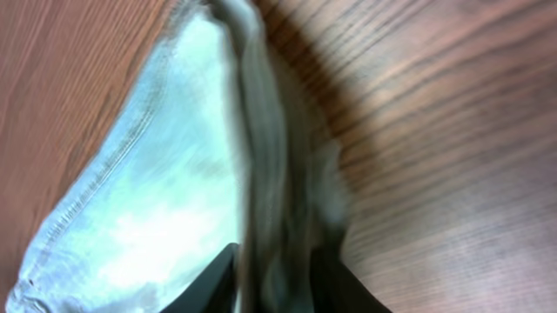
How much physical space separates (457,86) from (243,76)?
115 mm

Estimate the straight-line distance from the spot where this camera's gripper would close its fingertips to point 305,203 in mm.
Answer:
83

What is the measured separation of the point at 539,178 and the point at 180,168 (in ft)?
0.728

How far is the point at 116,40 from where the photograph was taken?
0.224m

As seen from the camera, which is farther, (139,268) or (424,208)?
(139,268)

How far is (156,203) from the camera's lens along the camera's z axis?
25.3 centimetres

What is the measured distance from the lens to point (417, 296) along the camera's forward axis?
0.177 m

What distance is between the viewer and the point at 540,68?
120 millimetres

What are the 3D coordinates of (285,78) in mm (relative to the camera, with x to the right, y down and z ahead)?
(5, -45, 165)

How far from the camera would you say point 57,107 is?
28.9 centimetres

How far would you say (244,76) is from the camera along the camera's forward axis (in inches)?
6.75

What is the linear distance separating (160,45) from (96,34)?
0.240 ft

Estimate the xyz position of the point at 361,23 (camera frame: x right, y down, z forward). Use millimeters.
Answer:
(44, -68, 144)

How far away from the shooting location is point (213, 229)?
0.232 metres

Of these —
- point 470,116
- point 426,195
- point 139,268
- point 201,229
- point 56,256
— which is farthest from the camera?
point 56,256

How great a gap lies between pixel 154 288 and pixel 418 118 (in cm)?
29.4

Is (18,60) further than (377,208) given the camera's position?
Yes

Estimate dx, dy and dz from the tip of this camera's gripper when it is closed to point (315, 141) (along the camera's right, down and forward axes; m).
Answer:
(0.024, -0.043, 0.075)

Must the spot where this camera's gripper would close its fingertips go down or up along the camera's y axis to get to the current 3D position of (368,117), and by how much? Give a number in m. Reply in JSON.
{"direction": "up", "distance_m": 0.056}

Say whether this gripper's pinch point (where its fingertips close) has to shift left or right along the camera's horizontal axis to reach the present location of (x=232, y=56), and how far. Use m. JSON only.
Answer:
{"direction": "left", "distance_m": 0.026}

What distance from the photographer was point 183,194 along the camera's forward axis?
23.5 cm

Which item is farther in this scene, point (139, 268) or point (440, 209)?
point (139, 268)

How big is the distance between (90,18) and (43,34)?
0.072 meters

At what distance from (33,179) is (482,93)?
1.574 ft

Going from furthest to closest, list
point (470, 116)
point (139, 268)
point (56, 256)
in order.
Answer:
point (56, 256) → point (139, 268) → point (470, 116)

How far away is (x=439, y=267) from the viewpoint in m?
0.166

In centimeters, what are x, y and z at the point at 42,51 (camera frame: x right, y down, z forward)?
(-22.7, -10.1, 27.1)
